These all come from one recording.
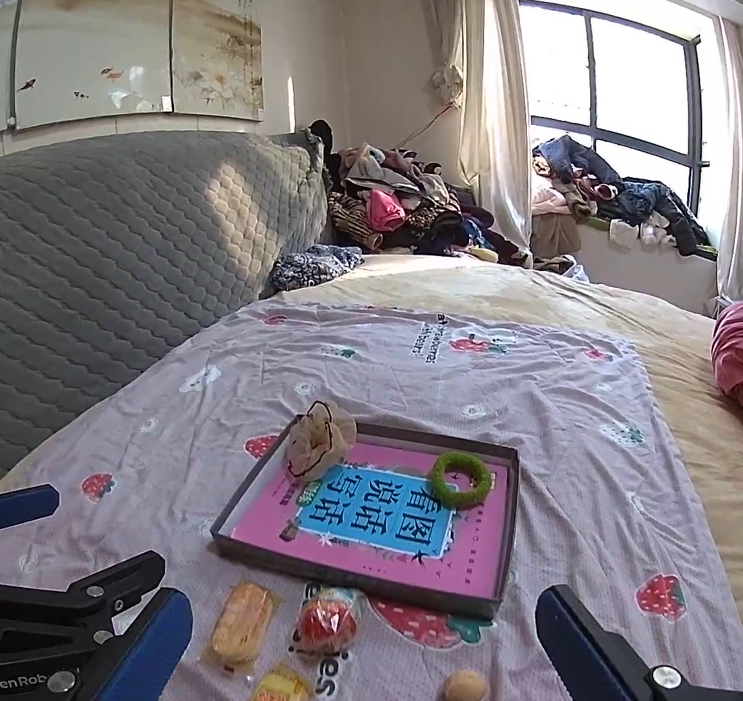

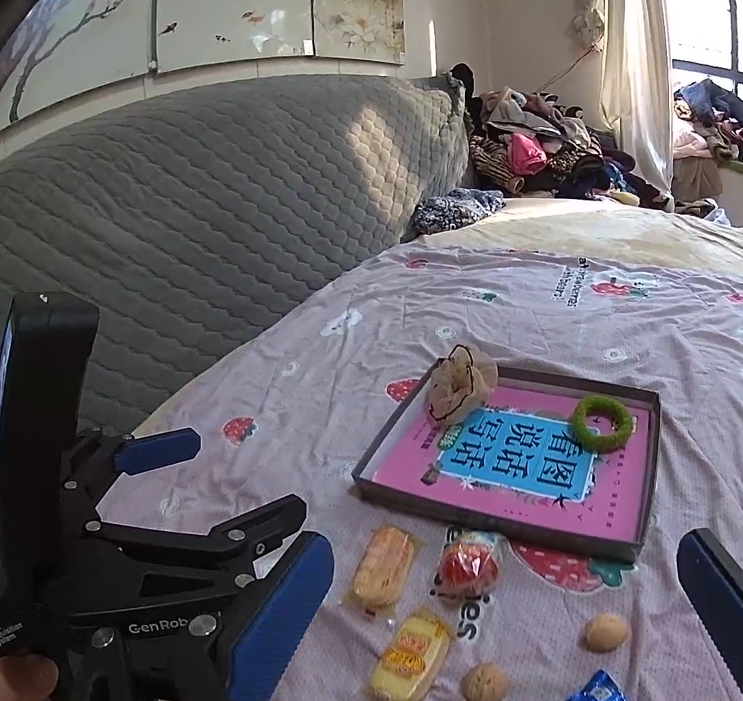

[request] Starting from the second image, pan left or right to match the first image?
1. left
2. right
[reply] 2. right
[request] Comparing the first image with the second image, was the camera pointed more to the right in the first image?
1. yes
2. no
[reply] 1. yes
